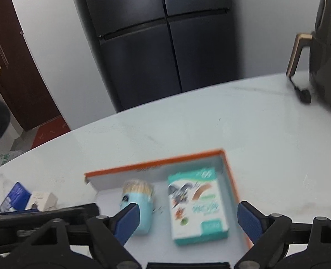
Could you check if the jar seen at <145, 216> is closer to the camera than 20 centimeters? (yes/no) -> no
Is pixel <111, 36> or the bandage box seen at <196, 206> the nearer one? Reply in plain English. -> The bandage box seen at <196, 206> is the nearer one.
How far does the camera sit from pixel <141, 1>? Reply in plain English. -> The depth is 94.5 centimeters.
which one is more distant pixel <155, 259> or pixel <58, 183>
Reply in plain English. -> It would be pixel <58, 183>.
